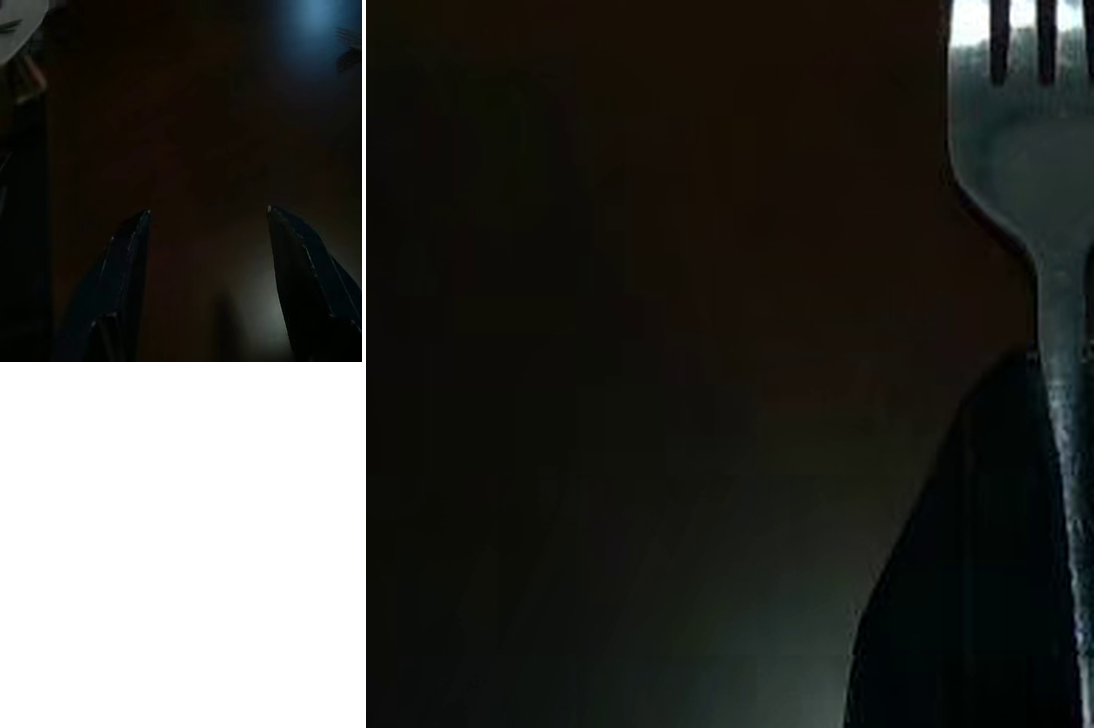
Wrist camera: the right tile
Are the camera and the fork seen at (x=1050, y=114) separated by more than 6.6 centimetres? yes
is the camera less than 12 centimetres away from the surface at (x=940, y=318) yes
How far off is the surface at (x=1070, y=68) from whoever took this picture? No need to be exact. Spell it out. ten centimetres
How far away from the viewer does the surface at (x=1092, y=290) sit? No need to be exact. Spell it out. ten centimetres
